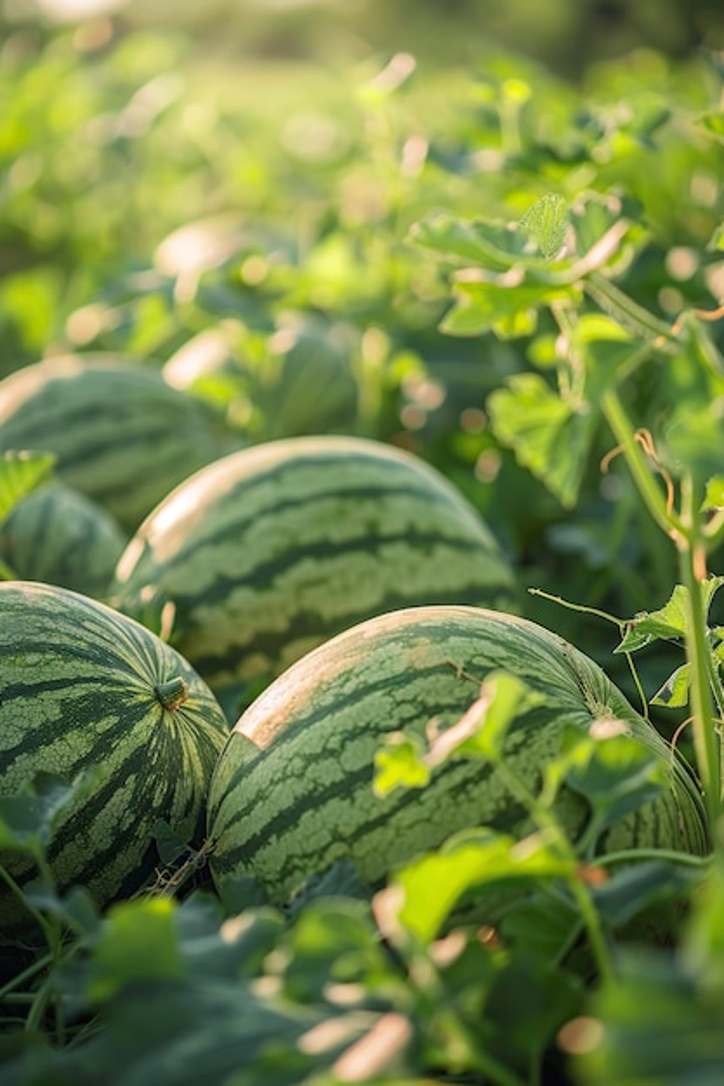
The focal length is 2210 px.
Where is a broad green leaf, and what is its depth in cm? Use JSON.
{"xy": [471, 873], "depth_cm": 115.8}
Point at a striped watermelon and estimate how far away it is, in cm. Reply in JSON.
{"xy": [393, 691], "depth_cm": 149.8}
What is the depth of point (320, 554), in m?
2.020
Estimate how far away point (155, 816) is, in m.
1.606
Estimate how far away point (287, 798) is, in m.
1.496
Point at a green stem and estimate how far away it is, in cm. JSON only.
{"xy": [573, 863], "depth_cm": 120.4}
